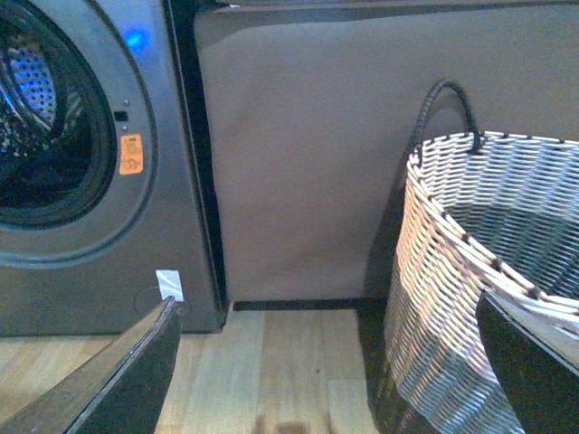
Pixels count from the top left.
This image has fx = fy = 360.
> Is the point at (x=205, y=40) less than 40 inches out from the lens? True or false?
True.
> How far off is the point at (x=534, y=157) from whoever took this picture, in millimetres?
Close to 519 millimetres.
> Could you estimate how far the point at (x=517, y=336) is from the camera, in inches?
Roughly 3.3 inches.
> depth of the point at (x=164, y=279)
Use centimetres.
63.7 centimetres, roughly.
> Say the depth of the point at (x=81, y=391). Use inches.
I'd say 2.5 inches.
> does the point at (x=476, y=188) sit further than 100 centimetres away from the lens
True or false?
False.
